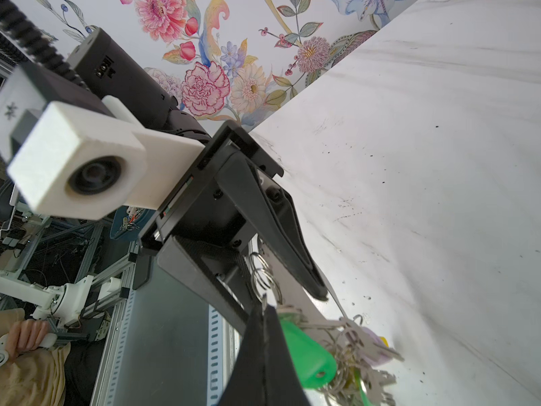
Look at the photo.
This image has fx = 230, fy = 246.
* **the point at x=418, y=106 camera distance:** 15.5 inches
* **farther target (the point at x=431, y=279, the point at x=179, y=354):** the point at x=179, y=354
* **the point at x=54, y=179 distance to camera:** 2.9 inches
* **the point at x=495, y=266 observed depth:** 10.5 inches
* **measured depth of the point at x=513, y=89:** 12.7 inches
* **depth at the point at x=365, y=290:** 13.1 inches
